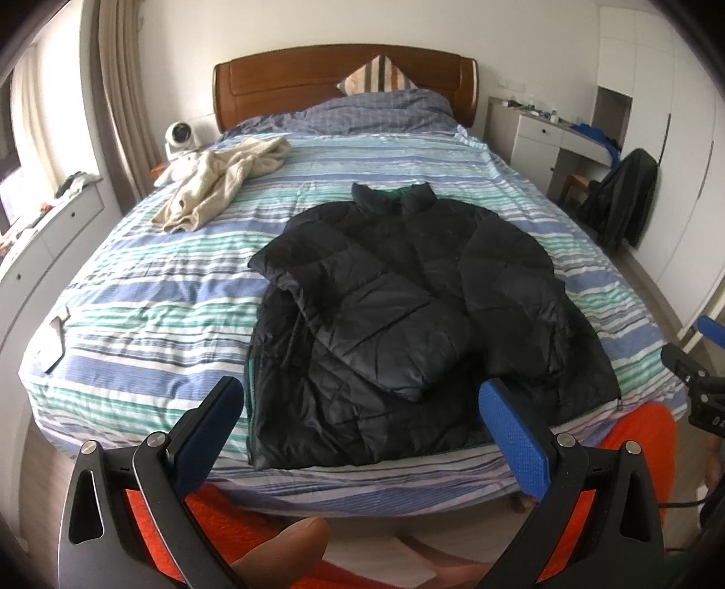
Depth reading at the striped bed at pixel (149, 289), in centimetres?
It's about 40 centimetres away.

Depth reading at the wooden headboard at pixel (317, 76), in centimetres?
Its depth is about 132 centimetres.

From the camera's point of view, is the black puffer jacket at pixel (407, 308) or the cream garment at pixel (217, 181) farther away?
The cream garment, it's more distant.

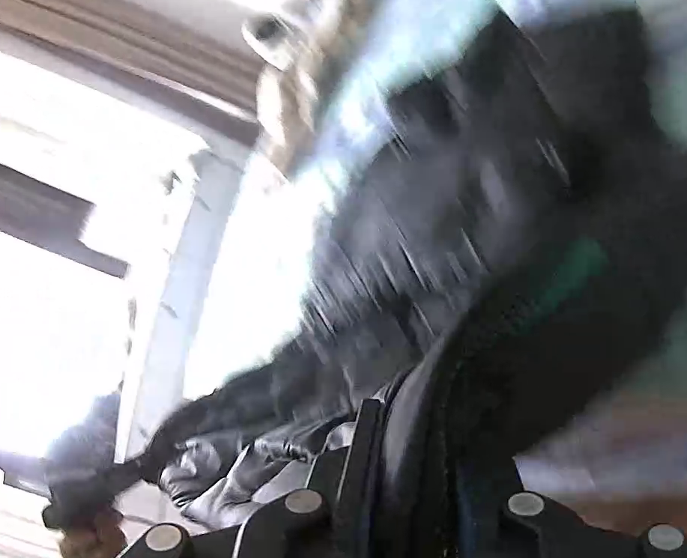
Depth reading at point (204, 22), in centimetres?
It's about 229 centimetres away.

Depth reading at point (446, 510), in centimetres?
Its depth is about 8 centimetres.

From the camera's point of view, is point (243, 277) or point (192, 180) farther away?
Point (192, 180), it's more distant.

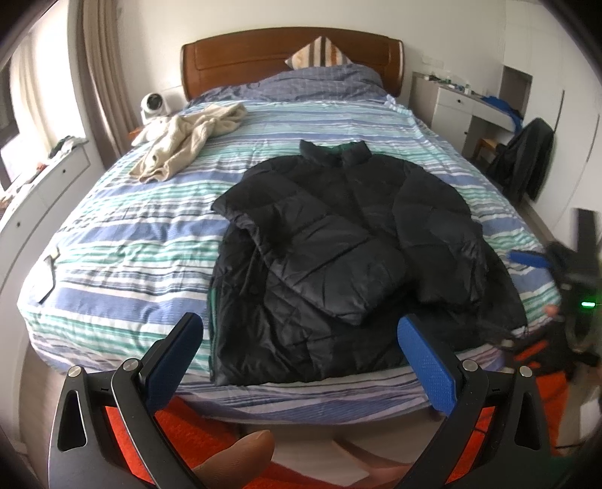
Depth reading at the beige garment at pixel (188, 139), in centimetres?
It's about 68 centimetres away.

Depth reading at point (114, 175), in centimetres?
Its depth is about 61 centimetres.

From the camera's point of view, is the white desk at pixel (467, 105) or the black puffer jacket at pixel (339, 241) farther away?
The white desk, it's more distant.

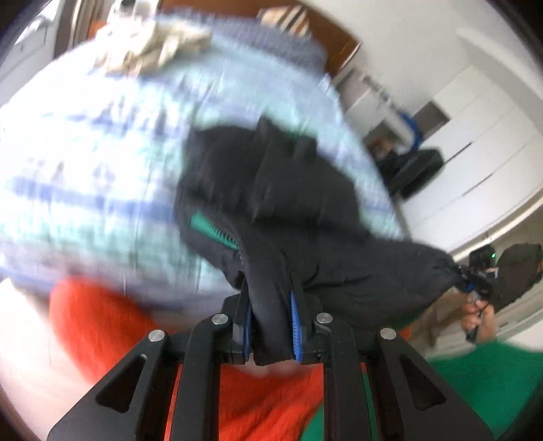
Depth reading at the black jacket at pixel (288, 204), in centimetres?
It's about 16 centimetres away.

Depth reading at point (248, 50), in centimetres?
Its depth is about 94 centimetres.

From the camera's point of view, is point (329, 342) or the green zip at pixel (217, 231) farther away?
The green zip at pixel (217, 231), it's more distant.

